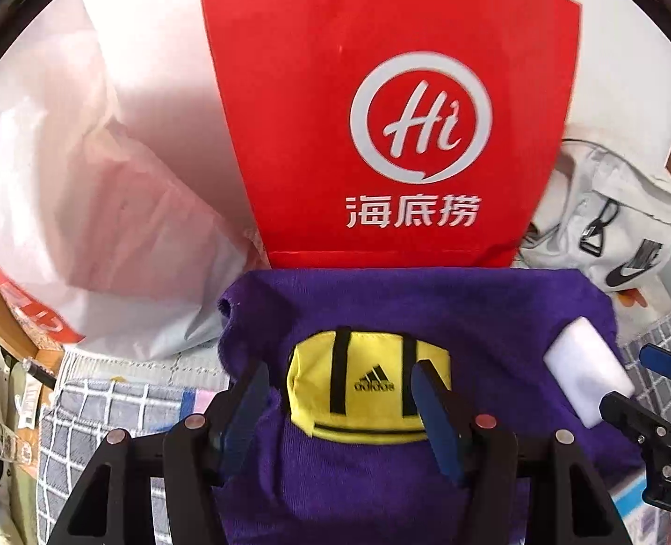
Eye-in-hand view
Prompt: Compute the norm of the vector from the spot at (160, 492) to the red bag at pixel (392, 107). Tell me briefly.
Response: Approximately 30.4 cm.

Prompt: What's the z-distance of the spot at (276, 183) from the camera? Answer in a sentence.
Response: The depth is 17.7 cm.

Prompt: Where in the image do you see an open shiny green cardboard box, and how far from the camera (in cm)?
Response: I can't find the open shiny green cardboard box in this picture.

